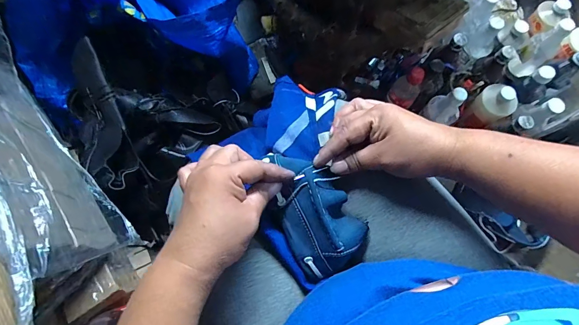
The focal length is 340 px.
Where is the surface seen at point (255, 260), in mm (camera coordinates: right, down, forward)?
(-33, 96, 332)

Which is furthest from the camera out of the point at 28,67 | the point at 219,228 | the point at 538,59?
the point at 538,59

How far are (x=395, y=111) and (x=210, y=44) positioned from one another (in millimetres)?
396

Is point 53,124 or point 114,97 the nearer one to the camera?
point 114,97

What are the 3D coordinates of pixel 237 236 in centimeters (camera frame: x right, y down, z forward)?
(-4.1, 5.8, 26.5)

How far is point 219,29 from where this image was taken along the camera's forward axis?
586mm

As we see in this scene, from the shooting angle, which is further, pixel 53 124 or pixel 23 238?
pixel 53 124

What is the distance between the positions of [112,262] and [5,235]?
25.2 cm

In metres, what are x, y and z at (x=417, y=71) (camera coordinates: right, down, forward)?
(0.252, -0.180, 0.668)

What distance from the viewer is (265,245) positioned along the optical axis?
0.338m

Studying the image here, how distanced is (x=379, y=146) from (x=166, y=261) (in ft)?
0.677

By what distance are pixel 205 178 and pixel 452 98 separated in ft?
1.928

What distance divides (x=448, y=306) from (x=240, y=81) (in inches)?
27.92

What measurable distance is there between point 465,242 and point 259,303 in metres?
0.208

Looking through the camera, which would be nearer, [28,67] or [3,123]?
[3,123]

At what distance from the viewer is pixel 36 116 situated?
542 millimetres

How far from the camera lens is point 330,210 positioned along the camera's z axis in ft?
1.094

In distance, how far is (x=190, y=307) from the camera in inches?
9.56

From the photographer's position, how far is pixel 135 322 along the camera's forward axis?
22.6 centimetres

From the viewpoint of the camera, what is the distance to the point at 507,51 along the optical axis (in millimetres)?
689

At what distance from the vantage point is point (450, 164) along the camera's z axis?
0.295 meters

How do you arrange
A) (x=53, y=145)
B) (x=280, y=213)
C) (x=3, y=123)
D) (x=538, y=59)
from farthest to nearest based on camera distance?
(x=538, y=59) > (x=53, y=145) > (x=3, y=123) > (x=280, y=213)

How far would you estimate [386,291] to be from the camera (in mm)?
277
